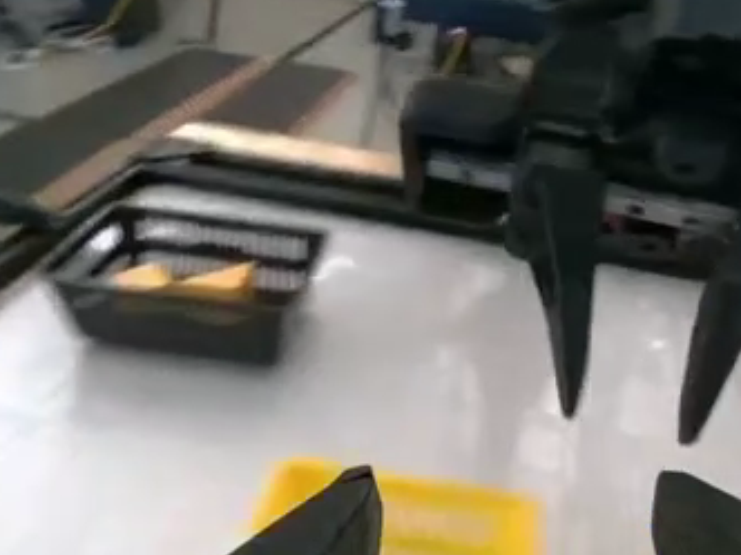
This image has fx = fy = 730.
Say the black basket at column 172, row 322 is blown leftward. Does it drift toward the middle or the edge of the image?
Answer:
the edge
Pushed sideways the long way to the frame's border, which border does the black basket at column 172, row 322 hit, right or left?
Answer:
right
